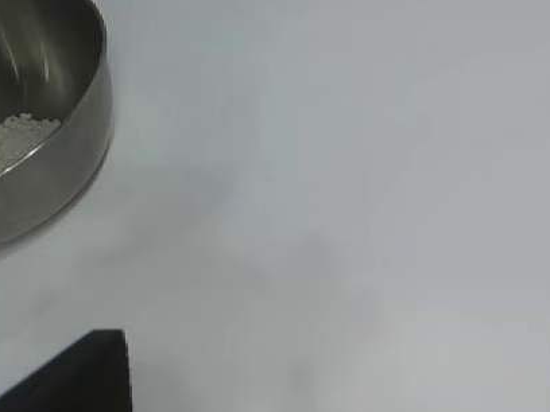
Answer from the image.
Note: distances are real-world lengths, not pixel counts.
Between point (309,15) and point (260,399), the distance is 31 cm.
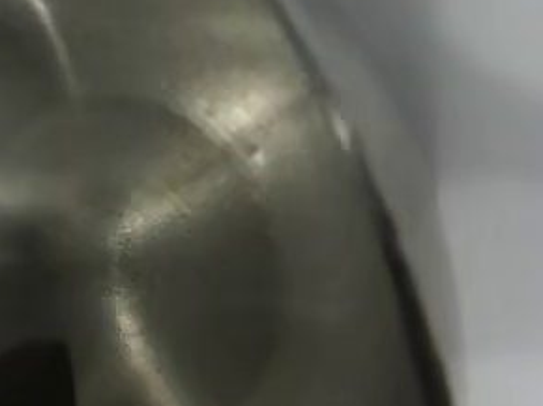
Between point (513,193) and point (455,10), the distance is 3 cm.
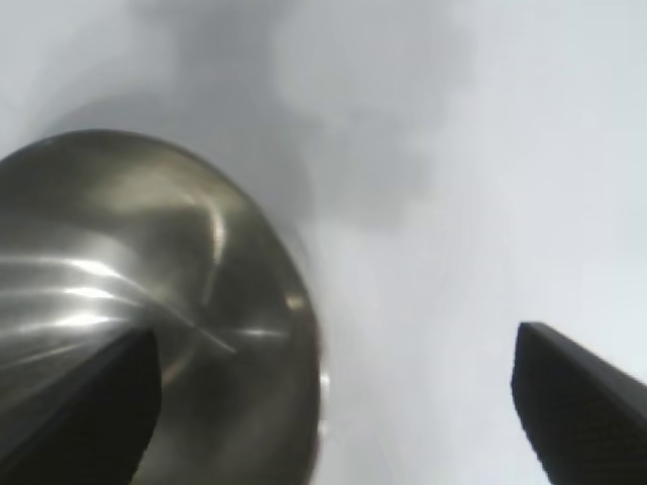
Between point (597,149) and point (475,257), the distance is 8 cm.
